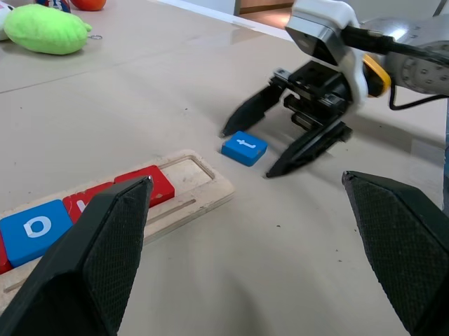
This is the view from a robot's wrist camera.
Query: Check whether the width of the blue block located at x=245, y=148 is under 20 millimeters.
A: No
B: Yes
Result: A
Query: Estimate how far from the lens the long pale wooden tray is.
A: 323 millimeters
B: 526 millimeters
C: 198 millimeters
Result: C
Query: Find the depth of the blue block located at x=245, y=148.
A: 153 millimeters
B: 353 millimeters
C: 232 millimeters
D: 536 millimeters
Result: C
